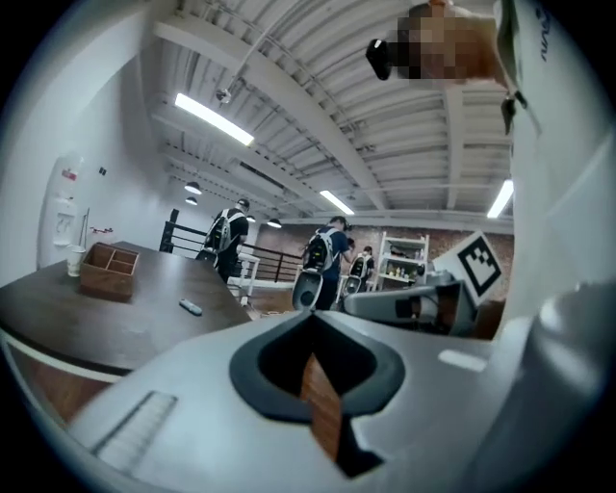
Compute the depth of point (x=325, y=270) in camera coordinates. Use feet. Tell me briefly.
About 4.5 feet from the camera.
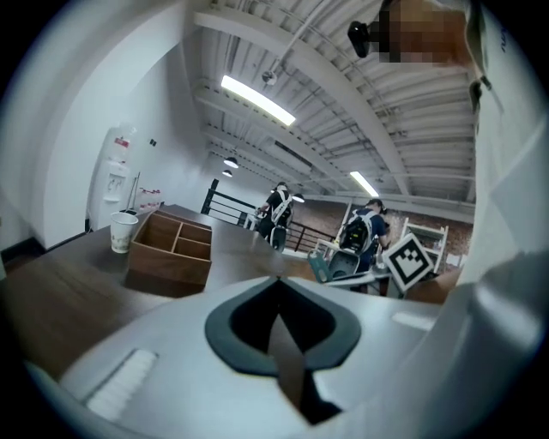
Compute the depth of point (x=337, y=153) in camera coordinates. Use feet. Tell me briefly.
About 8.9 feet from the camera.
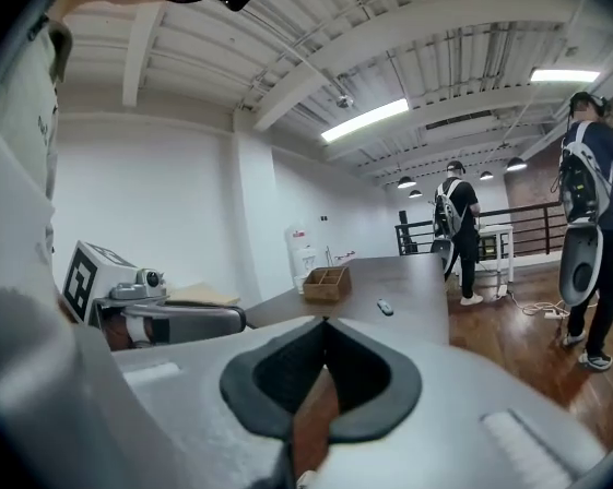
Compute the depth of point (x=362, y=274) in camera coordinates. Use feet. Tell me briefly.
About 3.1 feet from the camera.
